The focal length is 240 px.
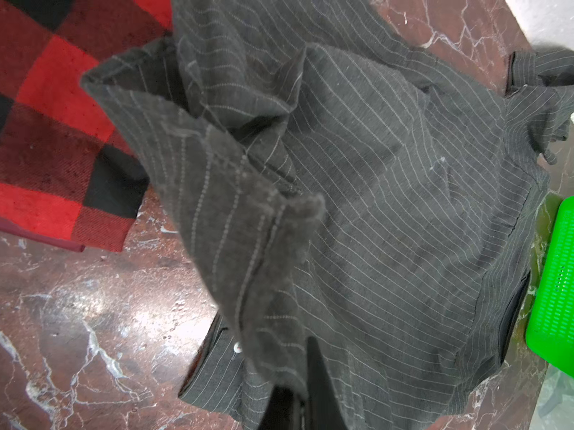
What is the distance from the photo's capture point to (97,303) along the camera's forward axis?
0.202 m

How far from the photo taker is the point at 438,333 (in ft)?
1.132

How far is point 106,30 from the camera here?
0.138 meters

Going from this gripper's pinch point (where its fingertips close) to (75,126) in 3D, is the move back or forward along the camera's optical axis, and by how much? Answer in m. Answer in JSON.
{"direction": "forward", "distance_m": 0.049}

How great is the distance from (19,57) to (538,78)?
0.628 meters

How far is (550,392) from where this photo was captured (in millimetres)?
541

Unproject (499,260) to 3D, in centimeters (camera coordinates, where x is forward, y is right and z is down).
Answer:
(39.4, 36.9, 7.4)

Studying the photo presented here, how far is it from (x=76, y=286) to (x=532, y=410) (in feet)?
2.868

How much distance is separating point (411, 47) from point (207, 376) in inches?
15.17

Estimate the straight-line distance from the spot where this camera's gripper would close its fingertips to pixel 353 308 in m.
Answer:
0.195

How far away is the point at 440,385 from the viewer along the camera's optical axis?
32.4 cm

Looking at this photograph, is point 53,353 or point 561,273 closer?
point 53,353

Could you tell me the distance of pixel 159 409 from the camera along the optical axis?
0.226 meters

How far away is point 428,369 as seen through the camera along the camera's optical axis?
1.065 ft

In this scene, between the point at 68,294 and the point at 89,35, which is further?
the point at 68,294

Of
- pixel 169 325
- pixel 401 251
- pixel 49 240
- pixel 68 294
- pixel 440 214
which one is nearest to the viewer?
pixel 49 240

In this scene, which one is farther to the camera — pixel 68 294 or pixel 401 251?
pixel 401 251

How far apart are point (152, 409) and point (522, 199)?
0.573m

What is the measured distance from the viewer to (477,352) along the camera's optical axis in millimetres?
377

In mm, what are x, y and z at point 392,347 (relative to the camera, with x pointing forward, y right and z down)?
(298, 134, 156)

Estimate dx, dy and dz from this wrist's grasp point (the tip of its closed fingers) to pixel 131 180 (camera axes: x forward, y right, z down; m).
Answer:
(0.067, -0.104, -0.071)

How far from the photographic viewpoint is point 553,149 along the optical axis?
1.445ft

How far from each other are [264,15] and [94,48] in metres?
0.121

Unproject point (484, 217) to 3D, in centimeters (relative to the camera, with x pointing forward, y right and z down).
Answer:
(37.1, 32.2, 0.4)

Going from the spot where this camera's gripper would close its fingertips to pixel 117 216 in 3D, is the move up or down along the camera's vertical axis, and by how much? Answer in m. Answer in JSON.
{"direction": "up", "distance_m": 0.049}

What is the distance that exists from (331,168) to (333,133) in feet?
0.106

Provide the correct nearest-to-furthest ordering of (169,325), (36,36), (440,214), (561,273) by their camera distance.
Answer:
1. (36,36)
2. (169,325)
3. (440,214)
4. (561,273)
